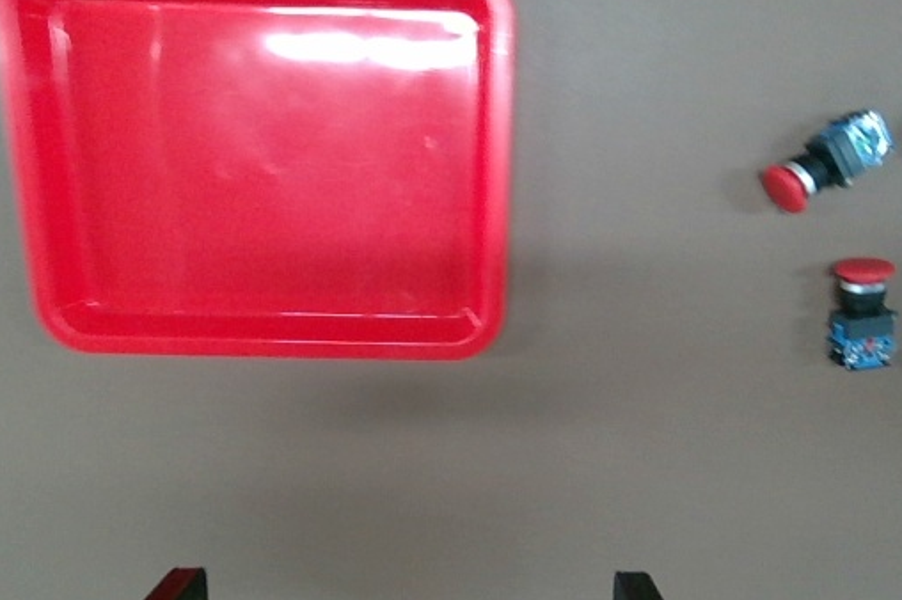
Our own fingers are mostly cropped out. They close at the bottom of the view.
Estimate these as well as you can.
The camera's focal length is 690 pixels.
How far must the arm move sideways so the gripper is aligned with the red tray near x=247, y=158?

left: 137 mm

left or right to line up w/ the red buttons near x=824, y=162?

right

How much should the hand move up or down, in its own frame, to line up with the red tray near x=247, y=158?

up: 151 mm

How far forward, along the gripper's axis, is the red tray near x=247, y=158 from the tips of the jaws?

333 mm

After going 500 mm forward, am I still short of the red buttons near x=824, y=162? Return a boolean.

false

